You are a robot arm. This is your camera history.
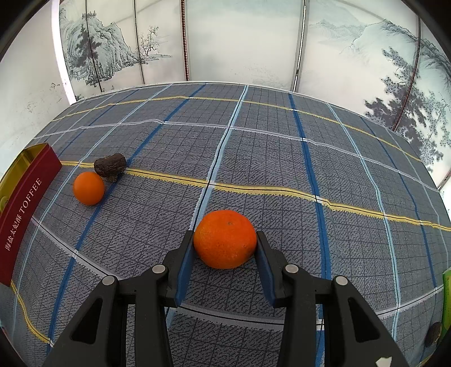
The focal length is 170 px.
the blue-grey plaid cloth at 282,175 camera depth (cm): 16.9
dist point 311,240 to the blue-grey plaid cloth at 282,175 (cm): 7.4
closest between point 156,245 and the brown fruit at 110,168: point 156,245
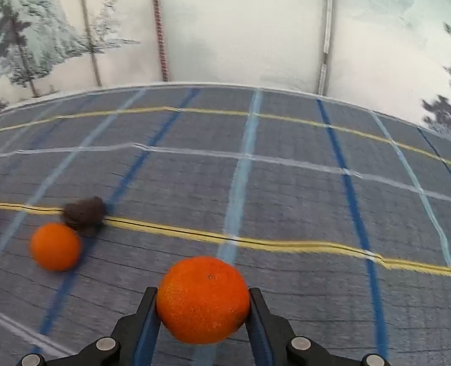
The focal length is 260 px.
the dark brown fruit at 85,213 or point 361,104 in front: dark brown fruit at 85,213
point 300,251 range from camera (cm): 17.0
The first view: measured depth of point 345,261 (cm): 10.9
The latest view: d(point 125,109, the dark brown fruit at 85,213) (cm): 25.9
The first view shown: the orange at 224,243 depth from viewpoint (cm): 9.5
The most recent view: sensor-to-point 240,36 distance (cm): 67.2
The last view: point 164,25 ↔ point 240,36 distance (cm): 23.8
